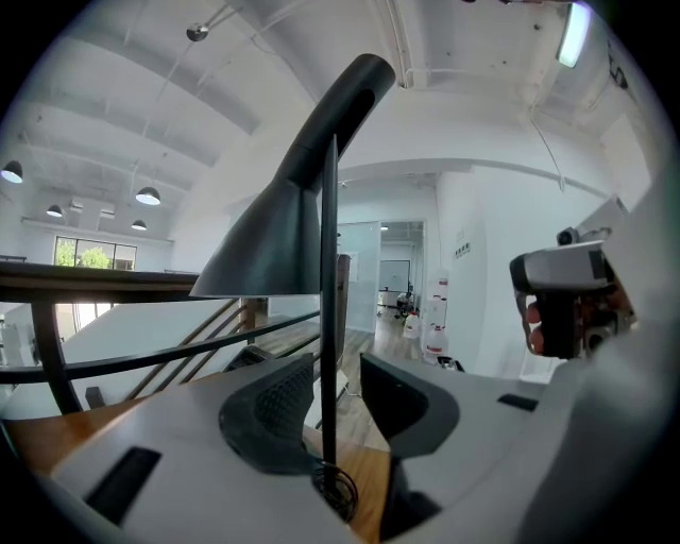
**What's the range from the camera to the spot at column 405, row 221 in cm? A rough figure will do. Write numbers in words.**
three hundred twenty centimetres

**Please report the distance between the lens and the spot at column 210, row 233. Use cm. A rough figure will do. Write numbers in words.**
two hundred eighty-eight centimetres

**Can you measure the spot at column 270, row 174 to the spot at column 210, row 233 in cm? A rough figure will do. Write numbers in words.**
two hundred seven centimetres

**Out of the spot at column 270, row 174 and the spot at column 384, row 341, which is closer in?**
the spot at column 270, row 174

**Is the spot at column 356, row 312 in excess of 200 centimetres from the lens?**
yes

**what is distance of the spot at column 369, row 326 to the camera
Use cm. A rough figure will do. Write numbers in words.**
three hundred forty centimetres

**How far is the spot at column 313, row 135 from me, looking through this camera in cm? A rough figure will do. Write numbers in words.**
eleven centimetres

